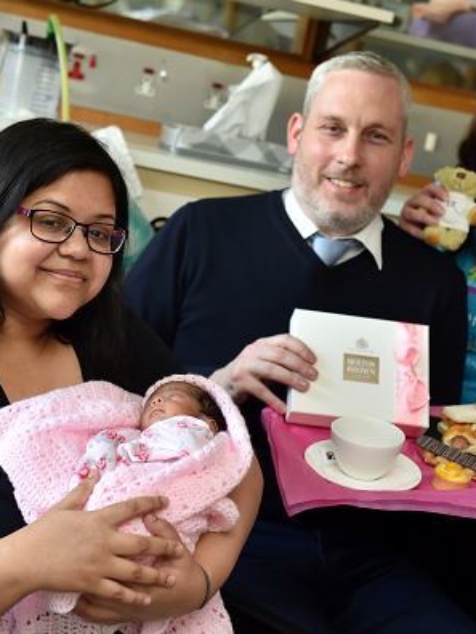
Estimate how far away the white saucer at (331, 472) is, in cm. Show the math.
Opposite edges: (304, 459), (422, 479)
Real span ≈ 19.0 cm
Span in the image = √((422 - 304)² + (479 - 459)²) = 120 px
Focal length ≈ 960 px
Distance = focal length × real span / span in the image = 960 × 19.0 / 120 = 152.0 cm
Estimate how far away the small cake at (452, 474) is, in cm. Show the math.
Opposite edges: (433, 474), (472, 474)
Real span ≈ 6.3 cm
Span in the image = 472 - 433 = 39 px
Distance = focal length × real span / span in the image = 960 × 6.3 / 39 = 155.1 cm
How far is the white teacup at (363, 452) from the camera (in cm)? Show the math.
Opposite edges: (330, 439), (405, 439)
Real span ≈ 11.8 cm
Span in the image = 405 - 330 = 75 px
Distance = focal length × real span / span in the image = 960 × 11.8 / 75 = 151.0 cm
